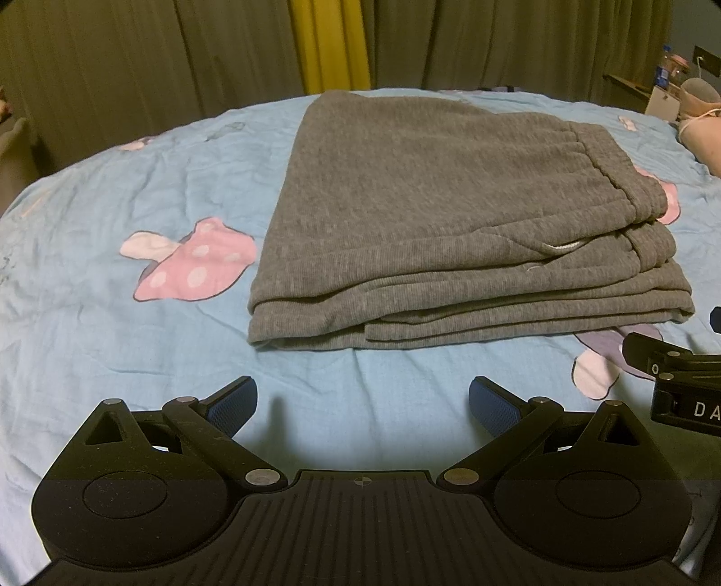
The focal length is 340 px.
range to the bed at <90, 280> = 0.244 metres.
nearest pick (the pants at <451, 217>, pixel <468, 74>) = The pants at <451, 217>.
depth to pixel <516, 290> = 0.179 metres.
